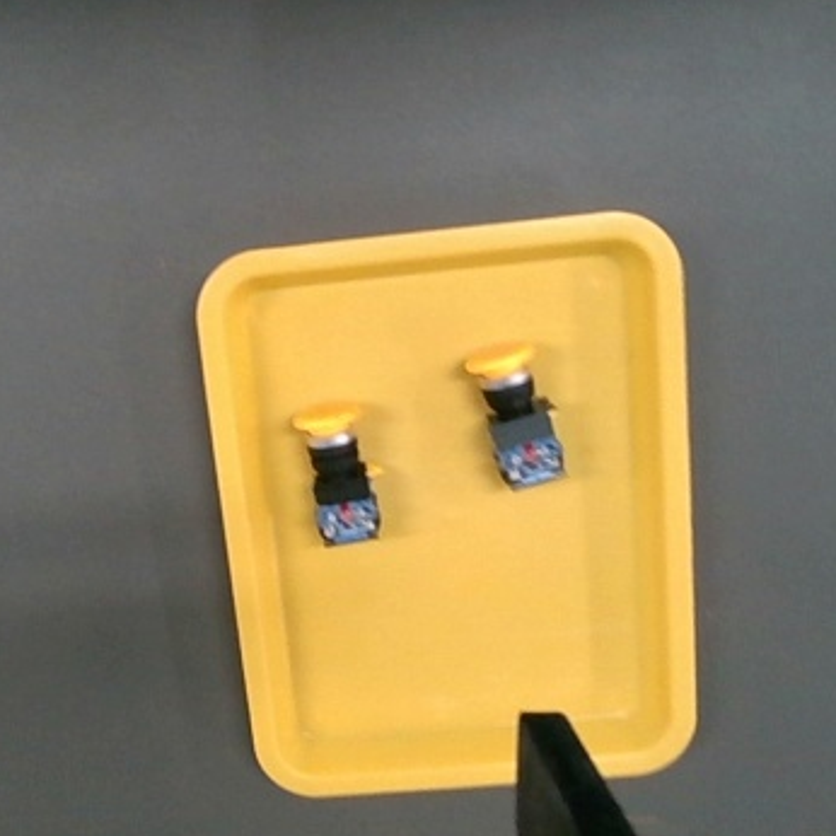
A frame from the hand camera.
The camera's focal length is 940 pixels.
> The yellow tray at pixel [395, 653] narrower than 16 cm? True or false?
False.
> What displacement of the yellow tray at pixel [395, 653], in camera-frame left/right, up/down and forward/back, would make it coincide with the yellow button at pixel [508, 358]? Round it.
5 cm right, then 18 cm up, then 7 cm back.
